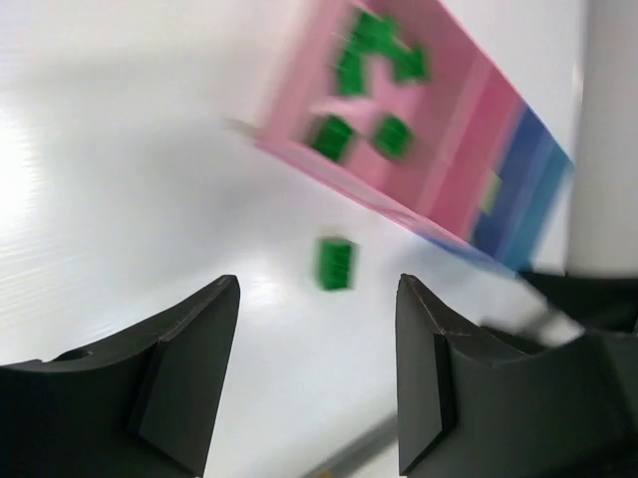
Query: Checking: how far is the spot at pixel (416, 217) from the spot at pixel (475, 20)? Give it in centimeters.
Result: 26.5 centimeters
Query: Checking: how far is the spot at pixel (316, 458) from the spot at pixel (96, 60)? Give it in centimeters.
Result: 44.3 centimeters
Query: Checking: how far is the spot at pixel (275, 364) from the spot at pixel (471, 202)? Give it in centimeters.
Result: 26.7 centimeters
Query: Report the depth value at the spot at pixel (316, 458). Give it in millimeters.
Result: 450 millimeters
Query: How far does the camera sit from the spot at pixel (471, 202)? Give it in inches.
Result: 16.6 inches
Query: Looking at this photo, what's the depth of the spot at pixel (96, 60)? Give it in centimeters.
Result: 25.6 centimeters
